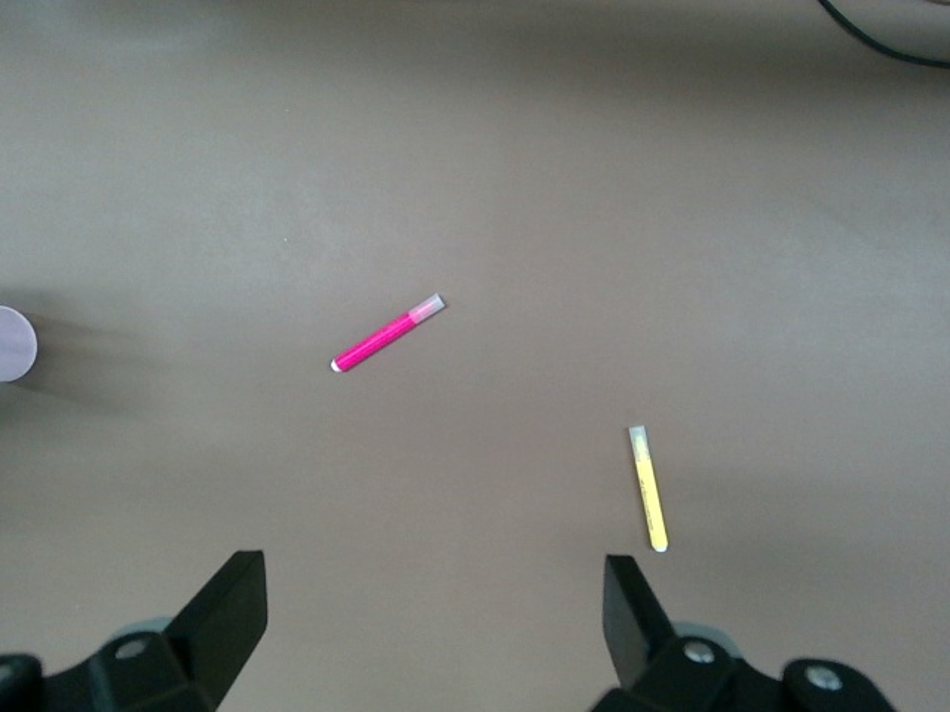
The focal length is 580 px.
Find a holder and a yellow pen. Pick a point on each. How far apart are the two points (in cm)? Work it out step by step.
Holder: at (12, 346), depth ≈ 60.5 cm
Yellow pen: at (647, 488), depth ≈ 59.5 cm
Gap in the image plane ≈ 68.7 cm
Depth gap = 60.5 - 59.5 = 1.0 cm
Straight-line distance = sqrt(gap in the image plane^2 + depth gap^2) = sqrt(68.7^2 + 1.0^2) = 68.7 cm
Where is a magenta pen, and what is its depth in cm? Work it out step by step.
Pixel: (386, 337)
Opposite edges: (332, 370), (441, 299)
Size in the image = sqrt((441 - 332)^2 + (370 - 299)^2) = 130 px
True size ≈ 13.5 cm
Depth = focal length * true size / size in the image = 580 * 13.5 / 130 = 60.2 cm
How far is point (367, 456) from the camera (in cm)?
61.1
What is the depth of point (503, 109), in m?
0.590
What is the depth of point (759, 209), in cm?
58.2
